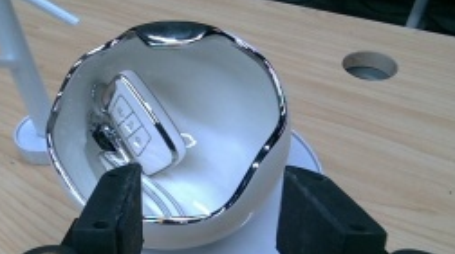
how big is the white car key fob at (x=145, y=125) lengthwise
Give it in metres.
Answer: 0.064m
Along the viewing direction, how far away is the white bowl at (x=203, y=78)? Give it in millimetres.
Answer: 257mm
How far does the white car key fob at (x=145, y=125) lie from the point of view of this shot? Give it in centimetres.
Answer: 24.5cm
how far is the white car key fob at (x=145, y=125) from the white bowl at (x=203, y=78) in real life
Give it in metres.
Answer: 0.050m
